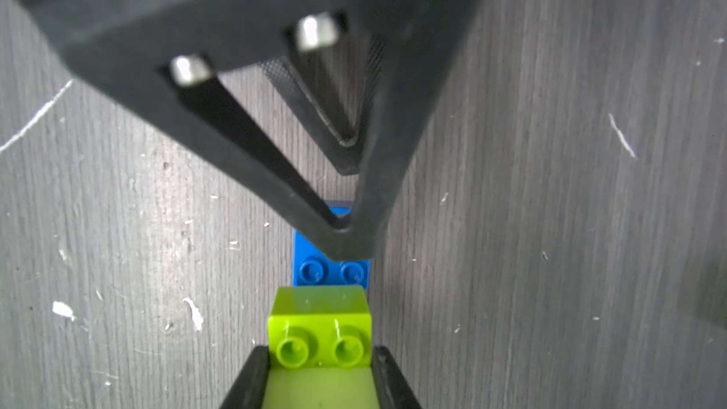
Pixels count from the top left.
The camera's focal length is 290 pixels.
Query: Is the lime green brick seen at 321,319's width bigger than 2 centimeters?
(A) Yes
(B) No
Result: A
